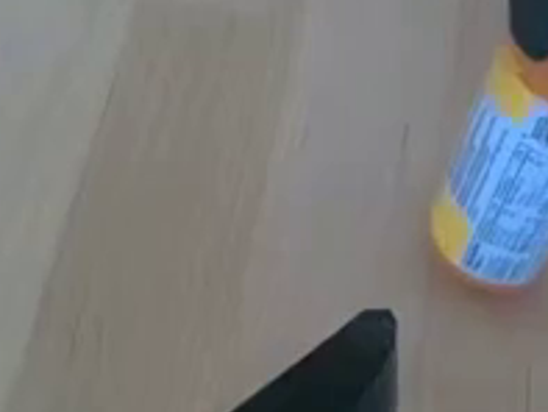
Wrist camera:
I need the actual distance from the point at column 260, row 257 to the point at column 115, row 282, not the on-screen one. Give it in millimetres.
36 mm
Could you tell me how far apart the point at column 312, row 276 and the point at column 248, row 377 really are (millimetres)?
30 mm
The point at column 421, row 59 and the point at column 248, row 377: which is further from the camera?
the point at column 421, row 59
Estimate the distance from the camera to the point at column 115, row 282. Give it in millimetres.
233 mm
